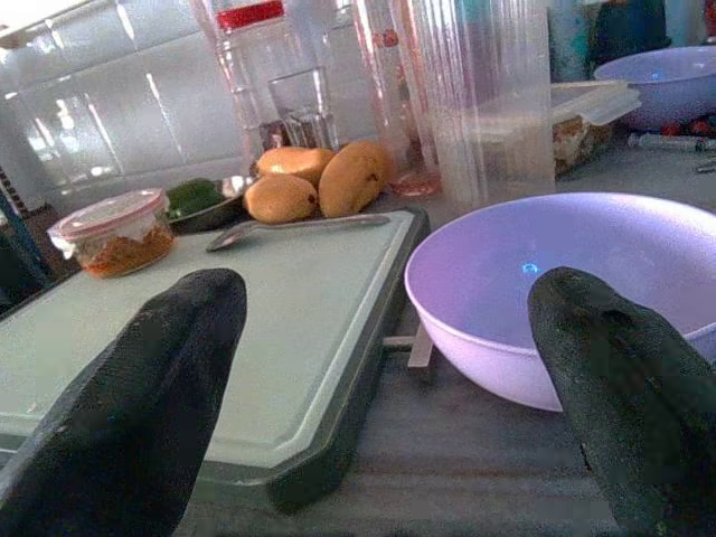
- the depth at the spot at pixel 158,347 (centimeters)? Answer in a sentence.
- It's roughly 6.5 centimeters from the lens.
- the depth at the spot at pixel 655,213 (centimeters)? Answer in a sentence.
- It's roughly 21.9 centimeters from the lens.
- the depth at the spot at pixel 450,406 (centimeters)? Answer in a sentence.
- It's roughly 21.3 centimeters from the lens.
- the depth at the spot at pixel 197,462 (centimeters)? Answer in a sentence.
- It's roughly 7.3 centimeters from the lens.
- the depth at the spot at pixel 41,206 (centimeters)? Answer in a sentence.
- It's roughly 98.4 centimeters from the lens.
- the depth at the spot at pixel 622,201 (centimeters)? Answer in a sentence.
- It's roughly 23.2 centimeters from the lens.
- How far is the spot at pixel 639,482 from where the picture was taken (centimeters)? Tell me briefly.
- Estimated at 6.5 centimeters.
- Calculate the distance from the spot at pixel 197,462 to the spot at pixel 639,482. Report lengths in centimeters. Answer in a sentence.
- That's roughly 6.7 centimeters.
